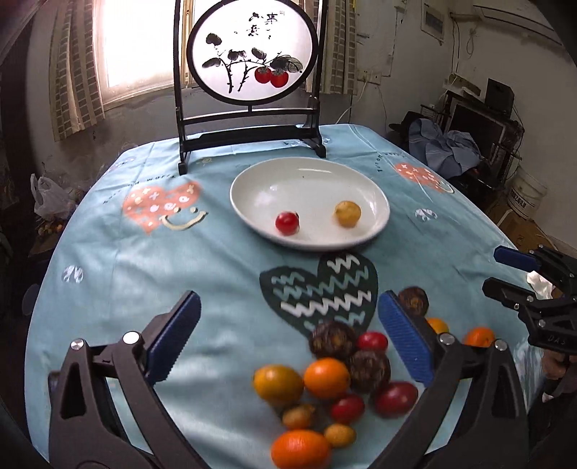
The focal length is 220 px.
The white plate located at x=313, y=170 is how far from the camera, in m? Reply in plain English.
From where the picture was taken, the white plate located at x=313, y=170 is about 0.441 m away.
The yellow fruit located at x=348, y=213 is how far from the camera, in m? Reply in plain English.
From where the picture was taken, the yellow fruit located at x=348, y=213 is about 0.304 m away.
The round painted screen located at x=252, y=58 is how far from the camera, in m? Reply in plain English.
From where the picture was taken, the round painted screen located at x=252, y=58 is about 0.394 m away.
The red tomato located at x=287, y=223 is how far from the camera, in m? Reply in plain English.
From where the picture was taken, the red tomato located at x=287, y=223 is about 0.292 m away.
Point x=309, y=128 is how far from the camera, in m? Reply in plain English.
From where the picture was taken, point x=309, y=128 is about 0.559 m away.
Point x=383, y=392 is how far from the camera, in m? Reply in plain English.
From where the picture was taken, point x=383, y=392 is about 0.138 m away.
